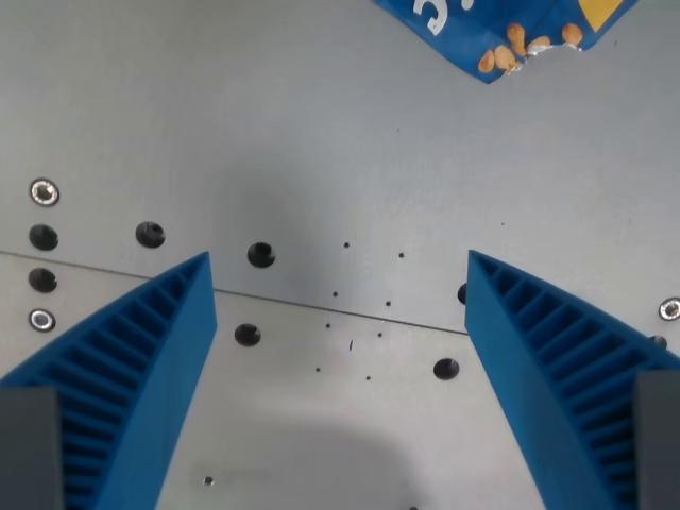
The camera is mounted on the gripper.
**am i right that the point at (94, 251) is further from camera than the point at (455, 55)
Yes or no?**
yes

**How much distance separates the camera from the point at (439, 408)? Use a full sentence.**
As far as I can tell, the point at (439, 408) is 18.3 in from the camera.

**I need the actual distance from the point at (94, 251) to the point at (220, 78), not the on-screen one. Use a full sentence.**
A string stretched from the point at (94, 251) to the point at (220, 78) would measure 5.5 in.

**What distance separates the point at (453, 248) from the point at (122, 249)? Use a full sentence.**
Between the point at (453, 248) and the point at (122, 249), the distance is 8.3 in.

